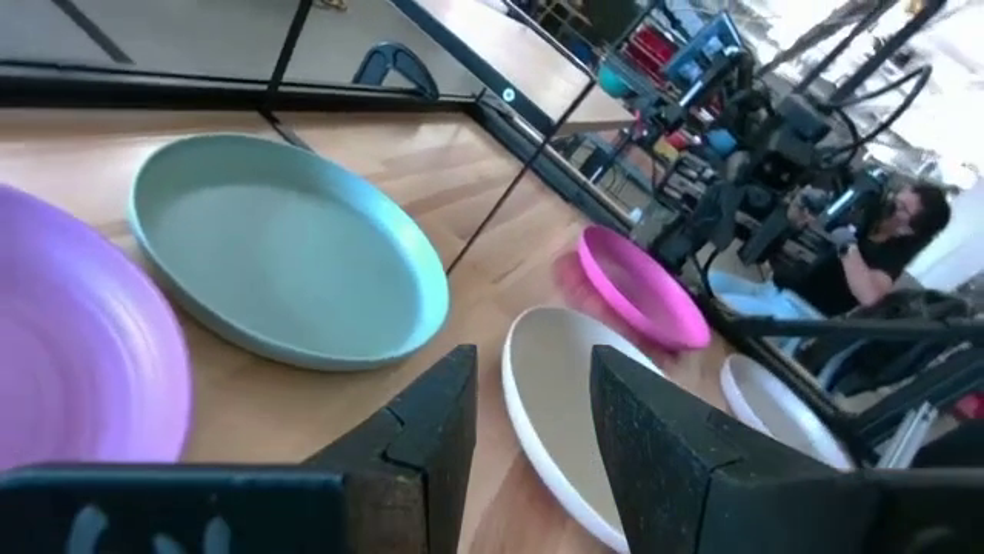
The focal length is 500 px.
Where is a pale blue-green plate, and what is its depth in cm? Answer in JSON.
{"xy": [295, 260], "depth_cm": 30.1}
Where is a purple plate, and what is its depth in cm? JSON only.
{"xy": [94, 362], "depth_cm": 18.1}
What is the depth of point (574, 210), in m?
0.734
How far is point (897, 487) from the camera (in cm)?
3.7
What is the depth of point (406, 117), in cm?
59.5
